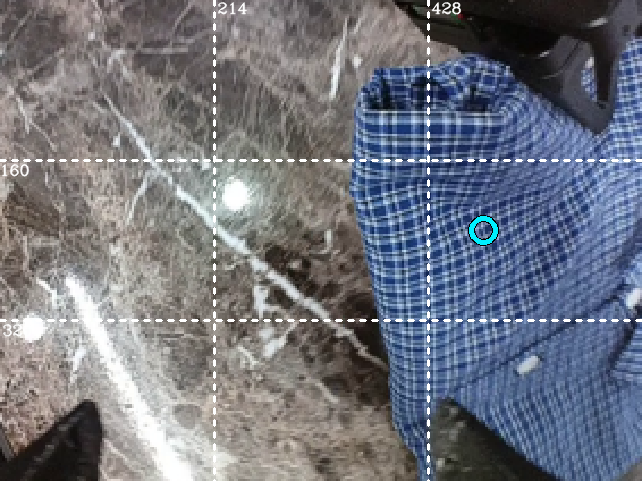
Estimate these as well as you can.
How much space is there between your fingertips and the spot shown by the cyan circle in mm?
approximately 109 mm
